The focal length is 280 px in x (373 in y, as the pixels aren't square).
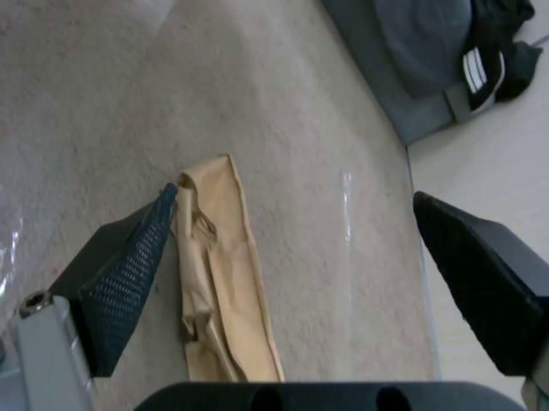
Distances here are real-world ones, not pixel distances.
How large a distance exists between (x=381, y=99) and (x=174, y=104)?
2.567 ft

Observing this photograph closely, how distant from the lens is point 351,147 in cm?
66.1

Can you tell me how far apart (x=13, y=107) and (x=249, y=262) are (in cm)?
19.7

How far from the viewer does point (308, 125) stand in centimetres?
52.9

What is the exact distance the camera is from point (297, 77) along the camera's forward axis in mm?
532

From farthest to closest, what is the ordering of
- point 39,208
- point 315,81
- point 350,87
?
point 350,87, point 315,81, point 39,208

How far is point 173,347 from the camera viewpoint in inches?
8.61

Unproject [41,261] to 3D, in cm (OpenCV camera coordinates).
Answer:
(-14.5, 2.6, 17.1)

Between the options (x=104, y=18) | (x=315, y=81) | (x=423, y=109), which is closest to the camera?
(x=104, y=18)

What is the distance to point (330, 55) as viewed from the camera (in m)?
0.695

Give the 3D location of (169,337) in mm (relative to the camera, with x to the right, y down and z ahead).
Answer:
(-84, 78, 218)

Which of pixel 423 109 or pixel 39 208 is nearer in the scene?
pixel 39 208

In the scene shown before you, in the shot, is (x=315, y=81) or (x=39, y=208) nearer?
(x=39, y=208)

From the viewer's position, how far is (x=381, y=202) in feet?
2.308

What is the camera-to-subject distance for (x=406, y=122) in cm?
95.8

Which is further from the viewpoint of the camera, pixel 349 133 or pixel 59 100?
pixel 349 133

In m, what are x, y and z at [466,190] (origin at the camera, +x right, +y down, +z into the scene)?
(0.563, -0.033, 0.820)

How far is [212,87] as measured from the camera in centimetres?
35.0

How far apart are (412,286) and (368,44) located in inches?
20.15

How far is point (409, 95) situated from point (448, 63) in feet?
0.426

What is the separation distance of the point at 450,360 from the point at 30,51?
84.6 centimetres

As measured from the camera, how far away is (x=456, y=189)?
0.846m

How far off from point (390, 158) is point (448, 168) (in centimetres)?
20.7
